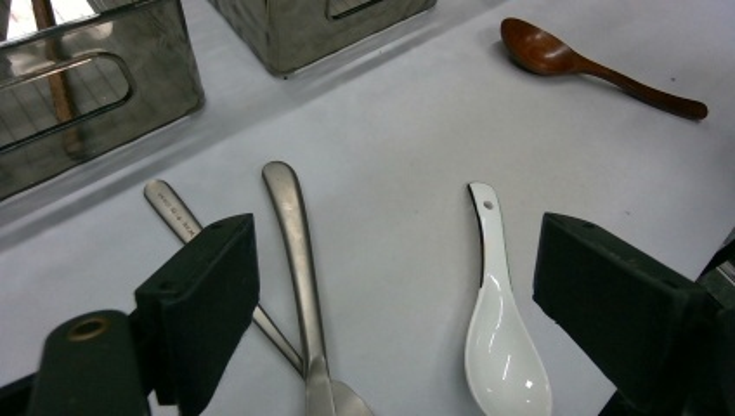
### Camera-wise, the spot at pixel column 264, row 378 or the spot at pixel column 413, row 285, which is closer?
The spot at pixel column 264, row 378.

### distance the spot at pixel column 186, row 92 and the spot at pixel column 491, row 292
7.6 inches.

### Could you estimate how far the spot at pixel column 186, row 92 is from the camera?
7.7 inches.

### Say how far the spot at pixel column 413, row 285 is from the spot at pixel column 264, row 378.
3.4 inches.

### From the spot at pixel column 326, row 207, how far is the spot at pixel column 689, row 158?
11.0 inches.

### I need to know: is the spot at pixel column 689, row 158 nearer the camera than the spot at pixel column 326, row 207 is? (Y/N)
N.

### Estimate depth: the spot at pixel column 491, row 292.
7.8 inches.

